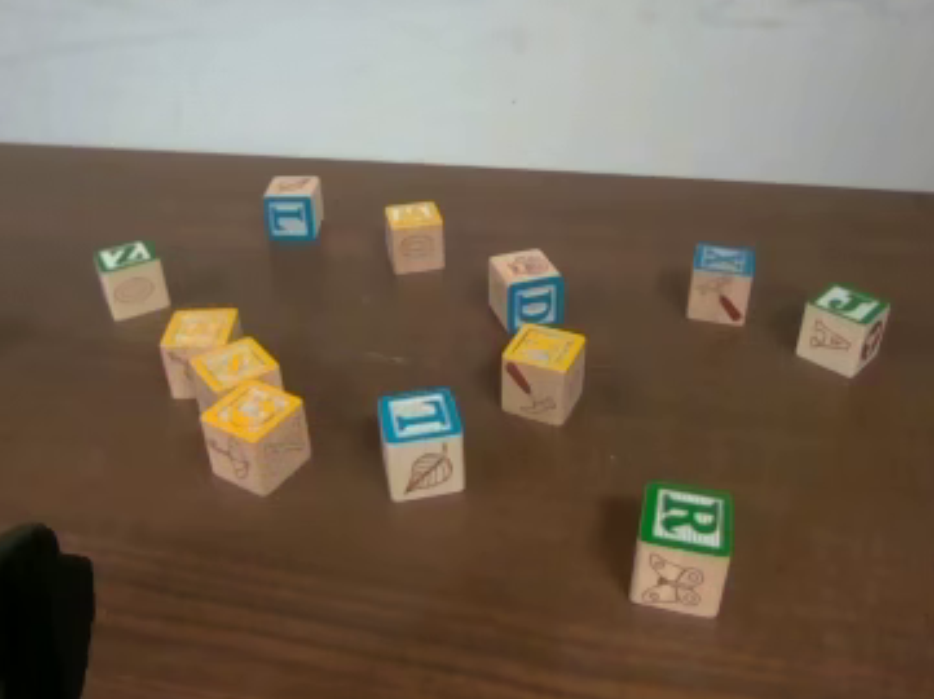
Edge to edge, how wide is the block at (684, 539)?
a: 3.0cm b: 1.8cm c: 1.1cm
a
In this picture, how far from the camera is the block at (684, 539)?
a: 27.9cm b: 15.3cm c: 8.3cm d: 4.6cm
a
